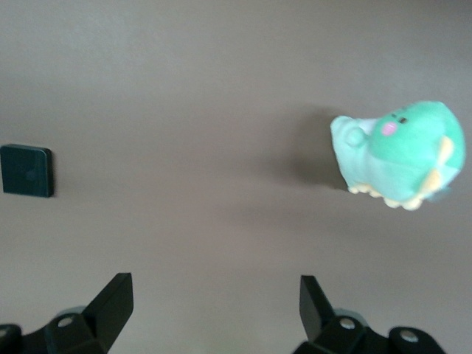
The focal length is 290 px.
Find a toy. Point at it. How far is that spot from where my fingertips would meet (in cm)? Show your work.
Where the fingertips would meet: at (219, 282), depth ≈ 16.4 cm
Toy: at (402, 156), depth ≈ 33.0 cm
Ahead = object depth − fingertip depth = 33.0 − 16.4 = 16.6 cm
Right of the fingertips ≈ 20.2 cm
Down from the fingertips ≈ -8.5 cm
Straight-line distance = √(ahead² + right² + down²) = √(16.6² + 20.2² + (-8.5)²) = 27.5 cm
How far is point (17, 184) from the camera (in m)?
0.473
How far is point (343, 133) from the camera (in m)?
0.423
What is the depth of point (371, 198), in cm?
52.4
